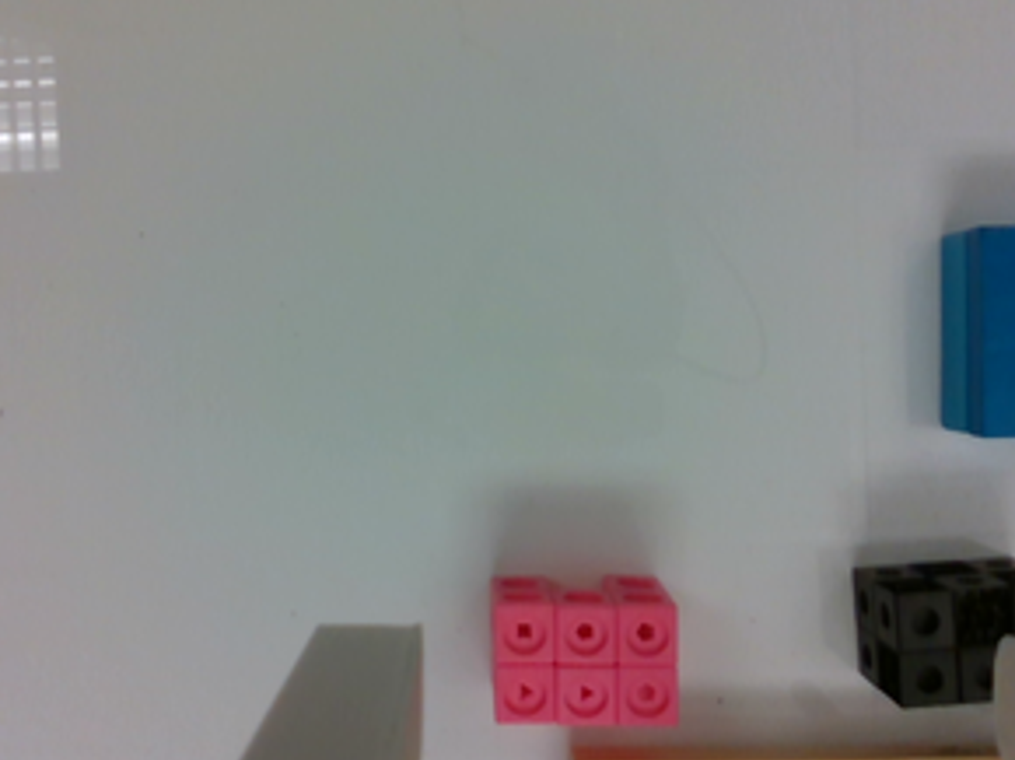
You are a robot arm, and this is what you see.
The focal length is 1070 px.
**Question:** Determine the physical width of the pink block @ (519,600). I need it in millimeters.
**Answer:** about 19 mm

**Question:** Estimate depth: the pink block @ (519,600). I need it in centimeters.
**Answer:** about 34.6 cm

